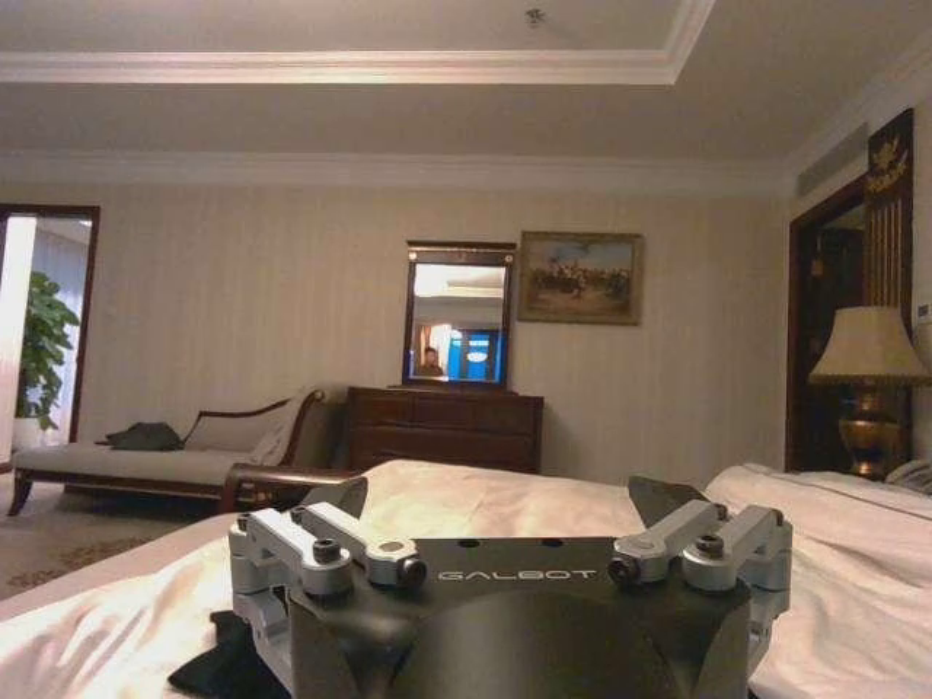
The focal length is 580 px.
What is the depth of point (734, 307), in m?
3.510
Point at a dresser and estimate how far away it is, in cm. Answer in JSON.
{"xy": [474, 428], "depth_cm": 314.5}
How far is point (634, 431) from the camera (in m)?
3.511
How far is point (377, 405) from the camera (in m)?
3.215
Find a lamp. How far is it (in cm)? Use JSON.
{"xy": [868, 356], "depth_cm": 218.4}
